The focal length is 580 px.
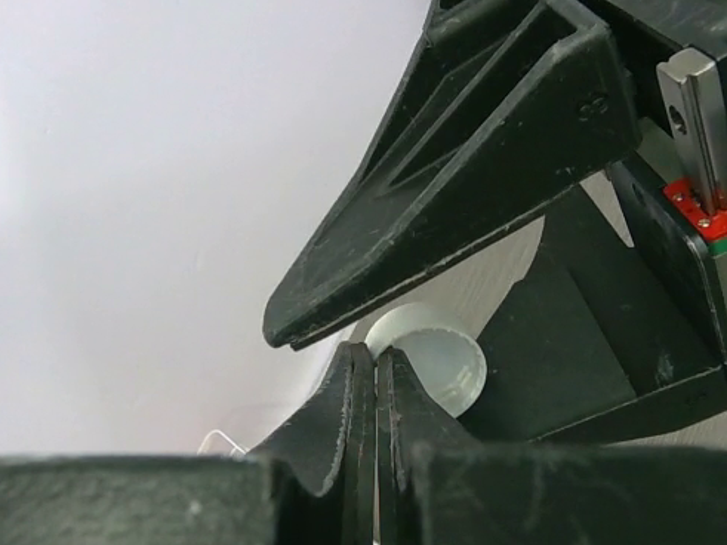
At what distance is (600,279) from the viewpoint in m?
0.16

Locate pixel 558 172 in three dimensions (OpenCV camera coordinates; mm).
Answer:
(33, -17, 97)

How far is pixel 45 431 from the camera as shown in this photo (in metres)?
0.61

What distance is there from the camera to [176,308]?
2.196ft

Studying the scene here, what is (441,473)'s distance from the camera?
0.03 meters

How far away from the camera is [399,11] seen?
0.77 m

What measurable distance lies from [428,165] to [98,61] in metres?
0.57

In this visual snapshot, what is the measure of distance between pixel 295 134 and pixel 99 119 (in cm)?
21.8

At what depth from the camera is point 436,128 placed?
0.12 meters

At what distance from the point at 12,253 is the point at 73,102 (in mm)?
158

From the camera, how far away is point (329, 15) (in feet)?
2.33

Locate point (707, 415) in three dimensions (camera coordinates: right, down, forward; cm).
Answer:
(8.5, 3.5, 13.8)

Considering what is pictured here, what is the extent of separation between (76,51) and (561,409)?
597 mm

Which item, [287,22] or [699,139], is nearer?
[699,139]

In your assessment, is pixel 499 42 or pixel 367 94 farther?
pixel 367 94

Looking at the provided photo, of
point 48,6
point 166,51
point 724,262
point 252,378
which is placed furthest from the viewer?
point 252,378

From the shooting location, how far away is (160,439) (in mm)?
685

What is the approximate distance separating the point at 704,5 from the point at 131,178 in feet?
1.98

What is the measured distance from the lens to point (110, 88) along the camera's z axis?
59.4cm

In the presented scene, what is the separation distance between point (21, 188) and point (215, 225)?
19.4 cm

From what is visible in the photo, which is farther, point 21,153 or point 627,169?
point 21,153

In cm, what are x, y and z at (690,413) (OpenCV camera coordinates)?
(8.0, 3.4, 13.7)

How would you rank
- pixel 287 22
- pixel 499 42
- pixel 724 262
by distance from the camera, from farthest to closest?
1. pixel 287 22
2. pixel 499 42
3. pixel 724 262
